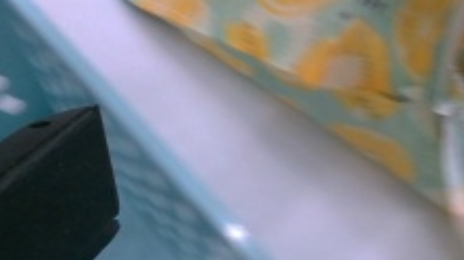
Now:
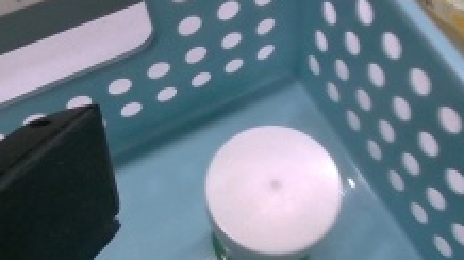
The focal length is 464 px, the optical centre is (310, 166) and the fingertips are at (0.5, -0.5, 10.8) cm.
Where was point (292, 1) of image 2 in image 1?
[13, 57]
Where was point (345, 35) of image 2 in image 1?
[65, 83]
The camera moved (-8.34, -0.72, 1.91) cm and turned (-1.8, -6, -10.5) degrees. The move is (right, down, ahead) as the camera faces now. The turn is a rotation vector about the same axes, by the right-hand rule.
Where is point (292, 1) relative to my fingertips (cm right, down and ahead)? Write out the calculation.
In image 1: (13, 57)
Lens distortion: small
Corrected for the turn = (13, 57) rotated by (1.8, 6, 10.5) degrees = (99, 2)
Parallax in x = 99 - 292 = -193 px
Pixels from centre = 99 - 310 = -211 px
Depth = (focal length * move right - pixels from centre * move ahead) / parallax = (464 * (-8.34) - (-211) * 1.91) / (-193) = (-3869.76 - (-403.01)) / (-193) = -3466.75 / (-193) = 18.0 cm
Right of the camera = (x - centre x) * depth / focal length = (292 - 310) * 18.0 / 464 = -0.7 cm
Down from the camera = (y - centre y) * depth / focal length = (1 - 166) * 18.0 / 464 = -6.4 cm
From the fingertips = (right, down, depth) - fingertips = (-0.7, -6.4, 18.0) - (0.5, -0.5, 10.8) = (-1.2, -5.9, 7.2) cm
Between the fingers? no
